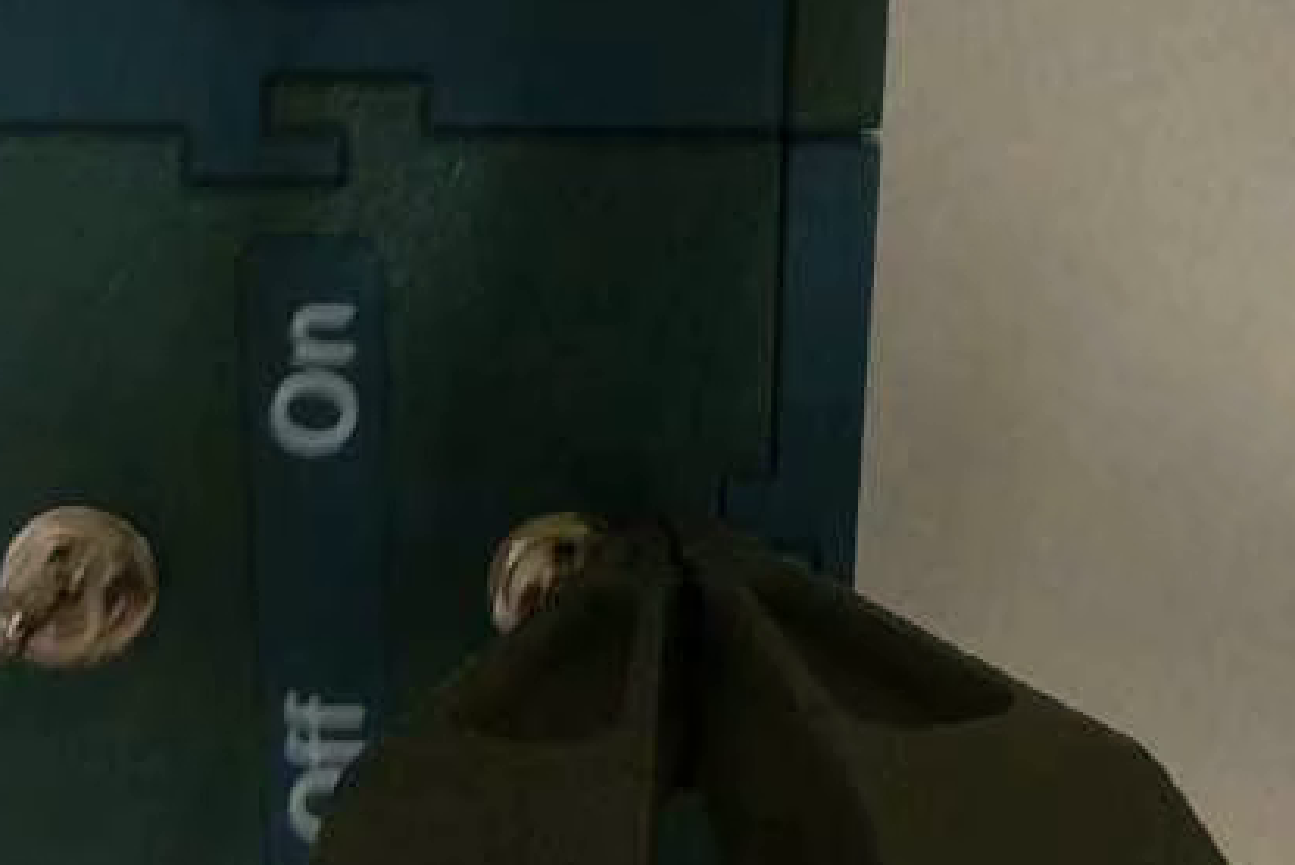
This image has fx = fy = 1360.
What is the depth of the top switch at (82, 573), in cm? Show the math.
True size ≈ 1.9 cm
Edge pixels: (38, 667), (112, 512)
Apparent size = sqrt((112 - 38)^2 + (667 - 512)^2) = 172 px
Distance = focal length * true size / apparent size = 1360 * 1.9 / 172 = 15.0 cm
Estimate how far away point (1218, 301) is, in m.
0.238
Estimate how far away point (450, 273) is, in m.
0.142
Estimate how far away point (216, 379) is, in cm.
14.4
